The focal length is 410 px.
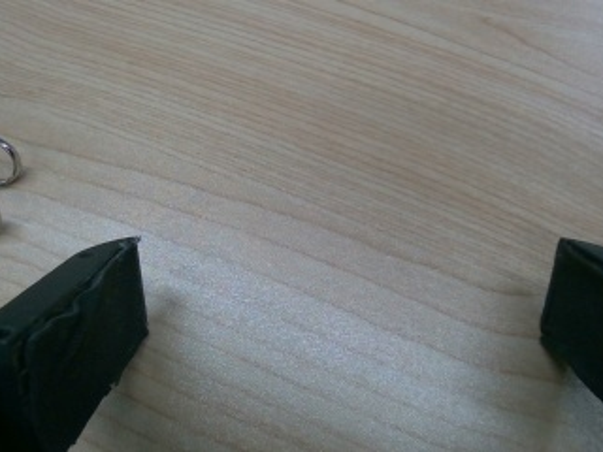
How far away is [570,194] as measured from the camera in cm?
11.3

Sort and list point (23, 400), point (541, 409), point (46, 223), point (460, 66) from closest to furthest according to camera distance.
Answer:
point (23, 400) → point (541, 409) → point (46, 223) → point (460, 66)

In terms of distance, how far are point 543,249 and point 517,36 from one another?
81 mm

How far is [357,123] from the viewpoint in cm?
12.4

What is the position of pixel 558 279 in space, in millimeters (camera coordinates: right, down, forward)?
(51, 11, 79)

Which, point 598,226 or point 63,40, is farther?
point 63,40

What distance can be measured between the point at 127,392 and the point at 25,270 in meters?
0.042

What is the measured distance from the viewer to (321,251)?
0.348ft

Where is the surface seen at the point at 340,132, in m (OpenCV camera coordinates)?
(0.012, -0.028, 0.123)

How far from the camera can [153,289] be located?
0.333 feet

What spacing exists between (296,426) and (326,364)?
0.048 ft

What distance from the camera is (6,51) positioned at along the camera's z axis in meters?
0.139

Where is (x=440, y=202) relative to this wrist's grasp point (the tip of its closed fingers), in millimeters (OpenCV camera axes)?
(28, -13, 0)

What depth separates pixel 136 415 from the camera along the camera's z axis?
0.089m

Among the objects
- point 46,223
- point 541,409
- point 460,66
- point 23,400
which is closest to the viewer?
point 23,400

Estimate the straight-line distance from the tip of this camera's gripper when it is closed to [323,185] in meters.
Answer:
0.018

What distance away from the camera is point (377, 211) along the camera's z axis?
111mm

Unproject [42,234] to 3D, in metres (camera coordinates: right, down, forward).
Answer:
(-0.068, 0.002, 0.108)

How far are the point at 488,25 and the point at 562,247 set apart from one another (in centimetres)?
10.0

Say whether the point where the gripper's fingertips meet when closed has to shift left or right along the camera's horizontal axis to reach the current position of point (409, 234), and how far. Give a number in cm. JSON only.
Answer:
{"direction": "right", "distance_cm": 1.8}

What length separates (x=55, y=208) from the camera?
0.367 feet

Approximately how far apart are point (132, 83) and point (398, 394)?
0.120 metres

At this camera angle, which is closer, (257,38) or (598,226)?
(598,226)

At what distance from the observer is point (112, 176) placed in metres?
0.116

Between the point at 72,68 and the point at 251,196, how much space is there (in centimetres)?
7.9

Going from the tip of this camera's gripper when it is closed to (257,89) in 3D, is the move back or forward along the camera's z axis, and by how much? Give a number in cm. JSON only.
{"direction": "forward", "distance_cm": 1.8}

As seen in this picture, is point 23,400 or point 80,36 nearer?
point 23,400
